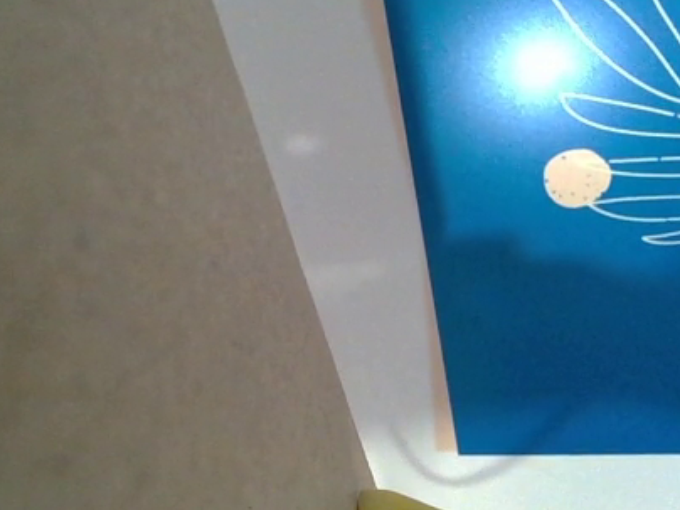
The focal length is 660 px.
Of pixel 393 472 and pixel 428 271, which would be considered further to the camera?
pixel 393 472

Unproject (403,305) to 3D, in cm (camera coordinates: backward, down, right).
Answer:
(-42.8, 3.3, 4.1)

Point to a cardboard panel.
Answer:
[54, 211]

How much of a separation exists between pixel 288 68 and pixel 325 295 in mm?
150

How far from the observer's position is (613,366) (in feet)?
1.406

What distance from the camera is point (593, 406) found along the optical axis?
0.450 m

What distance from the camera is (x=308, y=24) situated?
337 millimetres

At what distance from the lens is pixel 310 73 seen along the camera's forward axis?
35.2cm

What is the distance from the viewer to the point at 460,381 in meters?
0.457

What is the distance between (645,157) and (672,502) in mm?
293

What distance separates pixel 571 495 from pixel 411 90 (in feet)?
1.138

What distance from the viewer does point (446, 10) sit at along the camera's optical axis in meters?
0.323

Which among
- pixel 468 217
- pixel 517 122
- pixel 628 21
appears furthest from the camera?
pixel 468 217

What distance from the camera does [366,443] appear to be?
0.507 meters

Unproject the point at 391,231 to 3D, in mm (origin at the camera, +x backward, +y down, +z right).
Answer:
(-398, -14, 31)

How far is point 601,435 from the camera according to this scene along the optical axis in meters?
0.464

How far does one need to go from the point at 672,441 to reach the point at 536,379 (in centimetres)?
11.2

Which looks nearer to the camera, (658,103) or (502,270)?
(658,103)
